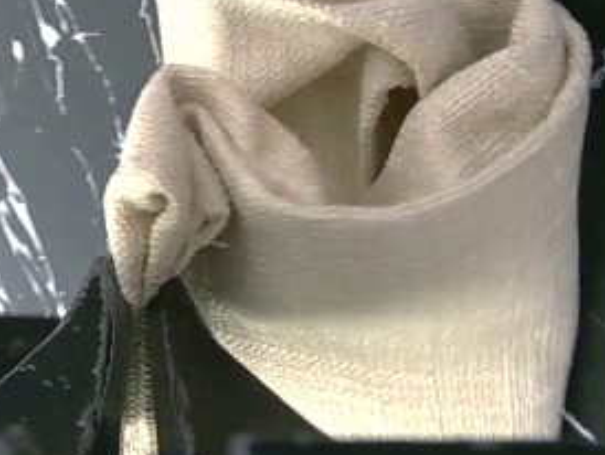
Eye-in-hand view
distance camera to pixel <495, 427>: 14.1 centimeters
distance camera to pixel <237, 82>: 13.3 centimeters
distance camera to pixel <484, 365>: 13.4 centimeters
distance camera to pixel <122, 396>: 9.2 centimeters
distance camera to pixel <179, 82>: 12.8 centimeters
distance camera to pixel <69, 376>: 9.3 centimeters
